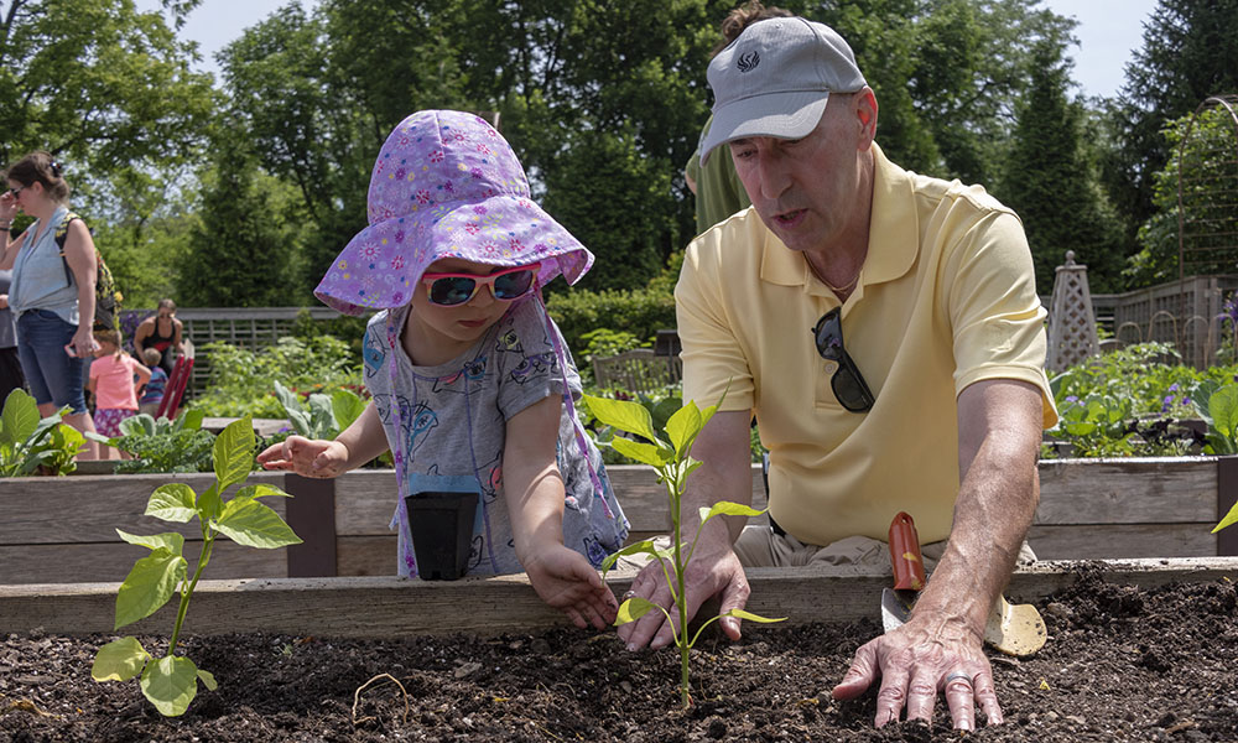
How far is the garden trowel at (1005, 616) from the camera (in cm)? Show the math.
Endpoints: (881, 597), (1047, 629)
Physical size: about 26.0 cm
Size in pixels = sqrt((1047 - 881)^2 + (629 - 597)^2) = 169 px
Focal length: about 1000 px
Depth = focal length * physical size / size in pixels = 1000 * 26.0 / 169 = 153.8 cm
